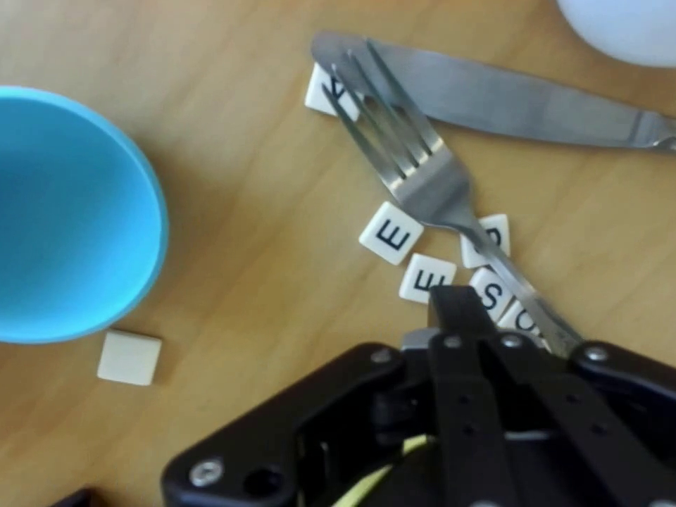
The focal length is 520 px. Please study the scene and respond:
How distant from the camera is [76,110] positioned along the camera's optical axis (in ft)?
0.462

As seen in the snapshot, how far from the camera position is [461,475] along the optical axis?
7.5cm

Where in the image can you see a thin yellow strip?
[370,485]

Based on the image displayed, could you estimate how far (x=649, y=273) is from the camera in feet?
0.713

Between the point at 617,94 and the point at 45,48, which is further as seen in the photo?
the point at 617,94

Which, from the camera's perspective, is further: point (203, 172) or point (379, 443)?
point (203, 172)

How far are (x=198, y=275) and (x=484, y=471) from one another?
0.446ft

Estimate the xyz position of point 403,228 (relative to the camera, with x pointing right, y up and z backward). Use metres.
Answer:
(0.024, 0.009, -0.190)

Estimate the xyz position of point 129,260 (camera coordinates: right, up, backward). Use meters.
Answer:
(-0.063, -0.002, -0.160)

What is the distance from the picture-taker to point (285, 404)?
10.3 cm

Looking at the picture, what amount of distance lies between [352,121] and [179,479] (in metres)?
0.127

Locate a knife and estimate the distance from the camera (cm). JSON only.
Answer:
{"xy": [507, 99], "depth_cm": 18.2}

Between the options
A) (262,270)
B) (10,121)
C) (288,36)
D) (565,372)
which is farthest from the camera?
(262,270)

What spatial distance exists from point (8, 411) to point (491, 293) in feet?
0.607

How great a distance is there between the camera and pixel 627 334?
0.225 m

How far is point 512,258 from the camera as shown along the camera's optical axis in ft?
0.673

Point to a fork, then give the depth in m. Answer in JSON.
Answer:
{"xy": [436, 184], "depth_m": 0.187}

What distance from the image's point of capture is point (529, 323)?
0.689ft

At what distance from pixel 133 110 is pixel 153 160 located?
1.7cm

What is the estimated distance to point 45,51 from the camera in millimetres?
162
